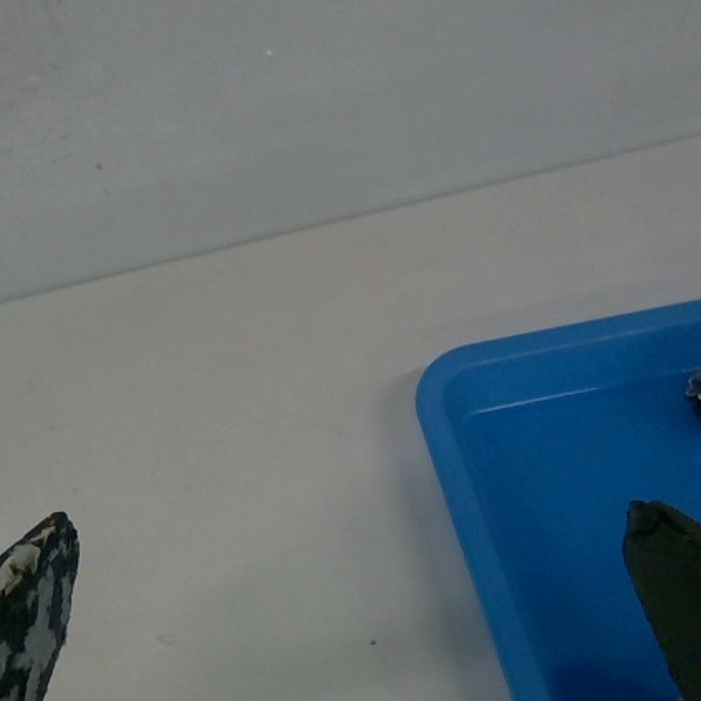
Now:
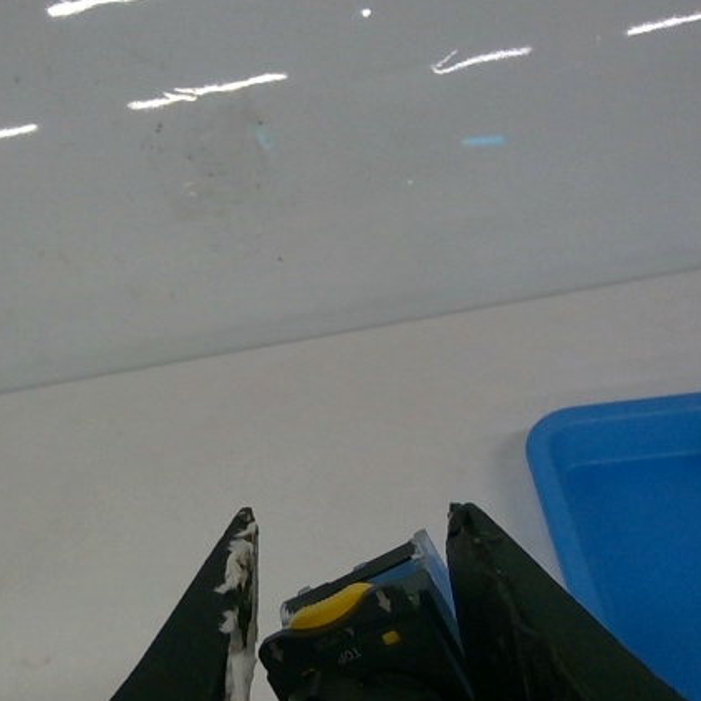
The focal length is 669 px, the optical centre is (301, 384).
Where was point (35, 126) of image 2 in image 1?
out of view
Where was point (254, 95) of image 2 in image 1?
out of view
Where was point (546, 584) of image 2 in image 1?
on the gripper
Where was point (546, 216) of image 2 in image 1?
[423, 101]
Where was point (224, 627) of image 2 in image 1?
on the gripper
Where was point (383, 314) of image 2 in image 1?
[237, 230]
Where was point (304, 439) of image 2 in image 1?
[145, 402]
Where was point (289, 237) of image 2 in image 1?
[106, 137]
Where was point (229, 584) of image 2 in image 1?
on the gripper
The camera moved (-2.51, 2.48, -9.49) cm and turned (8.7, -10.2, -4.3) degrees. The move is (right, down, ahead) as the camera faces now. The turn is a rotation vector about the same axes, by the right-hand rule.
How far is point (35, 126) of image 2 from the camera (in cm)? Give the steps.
In image 1: out of view, so can't triangulate
Depth by eye ≈ 51.0 cm
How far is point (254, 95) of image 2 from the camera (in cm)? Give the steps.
In image 1: out of view, so can't triangulate
Depth by eye ≈ 50.0 cm
